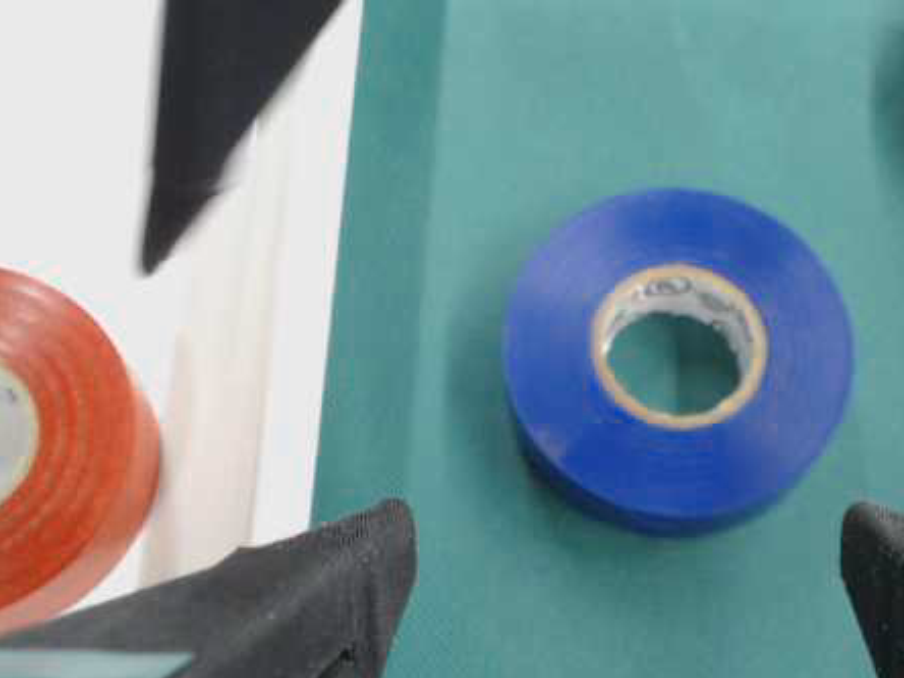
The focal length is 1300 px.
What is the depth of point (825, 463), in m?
0.283
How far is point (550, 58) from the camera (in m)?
0.309
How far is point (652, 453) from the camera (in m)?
0.263
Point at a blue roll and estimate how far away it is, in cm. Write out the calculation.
Position in the image: (674, 479)
Edge pixels: (503, 362), (852, 362)
Size in the image = 852 − 503 = 349 px
Actual size ≈ 7.3 cm
Depth = focal length × actual size ÷ size in the image = 1300 × 7.3 ÷ 349 = 27.2 cm
